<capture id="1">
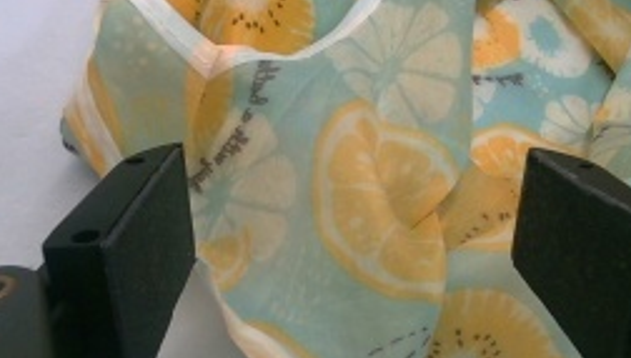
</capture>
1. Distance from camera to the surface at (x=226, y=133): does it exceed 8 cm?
Yes
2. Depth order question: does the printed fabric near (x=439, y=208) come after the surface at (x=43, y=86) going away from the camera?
No
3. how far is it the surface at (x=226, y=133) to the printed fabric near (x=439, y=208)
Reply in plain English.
The surface at (x=226, y=133) and the printed fabric near (x=439, y=208) are 5.8 cm apart.
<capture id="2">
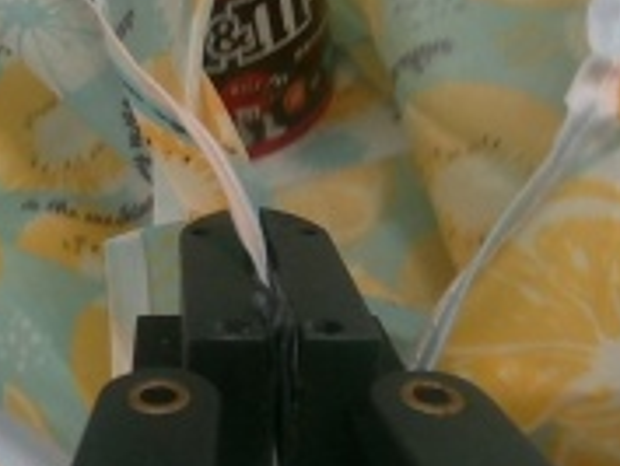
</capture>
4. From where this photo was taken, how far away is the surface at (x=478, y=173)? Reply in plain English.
Measured from the camera, the surface at (x=478, y=173) is 16.6 cm away.
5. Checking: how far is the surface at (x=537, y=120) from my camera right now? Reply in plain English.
From where the picture was taken, the surface at (x=537, y=120) is about 15.3 cm away.
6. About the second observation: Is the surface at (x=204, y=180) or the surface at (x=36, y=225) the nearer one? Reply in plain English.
Comparing how far the surface at (x=204, y=180) and the surface at (x=36, y=225) are from the camera, the nearer is the surface at (x=204, y=180).
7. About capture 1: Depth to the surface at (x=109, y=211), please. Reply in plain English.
The range from the camera to the surface at (x=109, y=211) is 7.8 cm.
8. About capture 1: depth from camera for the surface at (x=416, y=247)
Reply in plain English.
The distance from the camera to the surface at (x=416, y=247) comes out to 11.8 cm.
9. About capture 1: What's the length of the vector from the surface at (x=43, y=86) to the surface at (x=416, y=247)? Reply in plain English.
The Euclidean distance from the surface at (x=43, y=86) to the surface at (x=416, y=247) measures 12.5 cm.
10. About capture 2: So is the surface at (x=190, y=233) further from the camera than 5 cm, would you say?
Yes
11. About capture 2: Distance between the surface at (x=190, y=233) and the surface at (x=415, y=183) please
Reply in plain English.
Between the surface at (x=190, y=233) and the surface at (x=415, y=183), the distance is 10.0 cm.
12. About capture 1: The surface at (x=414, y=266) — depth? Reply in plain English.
The z-distance from the camera to the surface at (x=414, y=266) is 11.4 cm.
